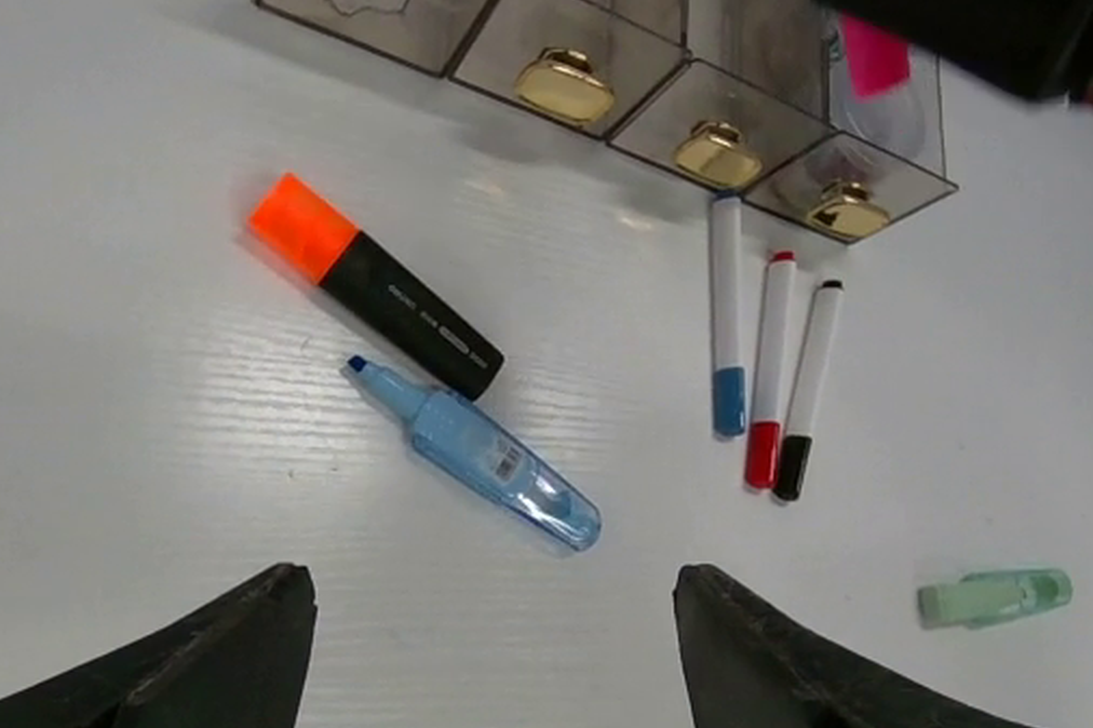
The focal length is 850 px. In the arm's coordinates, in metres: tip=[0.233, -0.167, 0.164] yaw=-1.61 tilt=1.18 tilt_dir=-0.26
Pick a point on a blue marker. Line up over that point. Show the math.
Blue marker: pixel (443, 422)
Where the gripper would land: (291, 635)
Gap right in the image ≈ 0.048 m
Gap up in the image ≈ 0.078 m
Image right, in the arm's axes = (cos(yaw), sin(yaw)) = (cos(-1.61), sin(-1.61)) = (-0.039, -0.999)
Image up, in the arm's axes = (-sin(yaw), cos(yaw)) = (0.999, -0.039)
Move = gap right × image right + gap up × image up = 0.048 × (-0.039, -0.999) + 0.078 × (0.999, -0.039) = (0.076, -0.051) m
Target = tip + move = (0.233, -0.167) + (0.076, -0.051) = (0.309, -0.218) m
Distance to move = √(0.076² + (-0.051)²) = 0.092 m
Lined up already (within 0.02 m)? 0.092 ≥ 0.02, so no
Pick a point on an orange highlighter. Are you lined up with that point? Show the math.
Orange highlighter: pixel (329, 249)
Where the gripper would land: (291, 635)
Gap right in the image ≈ 0.001 m
Gap up in the image ≈ 0.134 m
Image right, in the arm's axes = (cos(yaw), sin(yaw)) = (cos(-1.61), sin(-1.61)) = (-0.039, -0.999)
Image up, in the arm's axes = (-sin(yaw), cos(yaw)) = (0.999, -0.039)
Move = gap right × image right + gap up × image up = 0.001 × (-0.039, -0.999) + 0.134 × (0.999, -0.039) = (0.134, -0.006) m
Target = tip + move = (0.233, -0.167) + (0.134, -0.006) = (0.367, -0.173) m
Distance to move = √(0.134² + (-0.006)²) = 0.134 m
Lined up (within 0.02 m)? 0.134 ≥ 0.02, so no
